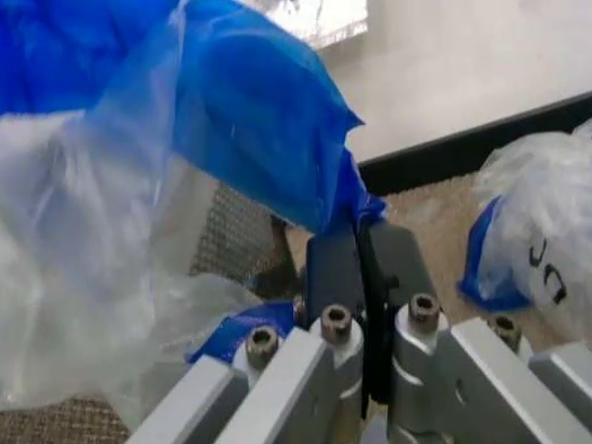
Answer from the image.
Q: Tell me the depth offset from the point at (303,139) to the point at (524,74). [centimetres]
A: 33 cm
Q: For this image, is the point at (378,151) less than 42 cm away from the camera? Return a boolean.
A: false
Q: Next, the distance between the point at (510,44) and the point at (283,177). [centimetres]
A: 44 cm
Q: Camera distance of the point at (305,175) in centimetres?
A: 12 cm
